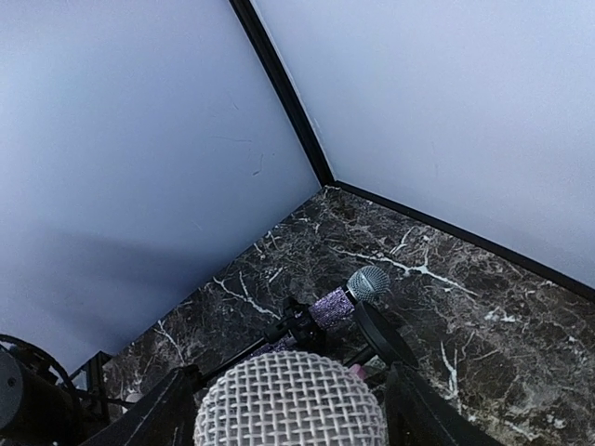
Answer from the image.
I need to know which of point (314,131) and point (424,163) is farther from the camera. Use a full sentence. Of point (314,131) and point (424,163), the camera is farther from point (314,131).
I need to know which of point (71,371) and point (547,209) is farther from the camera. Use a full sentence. Of point (71,371) and point (547,209), the camera is farther from point (71,371).
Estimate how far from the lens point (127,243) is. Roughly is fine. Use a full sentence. Point (127,243) appears at a camera distance of 617 millimeters.
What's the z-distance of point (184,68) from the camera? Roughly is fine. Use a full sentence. In camera coordinates, point (184,68) has a depth of 560 millimeters.
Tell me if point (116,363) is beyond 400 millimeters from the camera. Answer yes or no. yes
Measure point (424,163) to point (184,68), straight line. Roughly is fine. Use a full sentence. Point (424,163) and point (184,68) sit about 485 millimeters from each other.
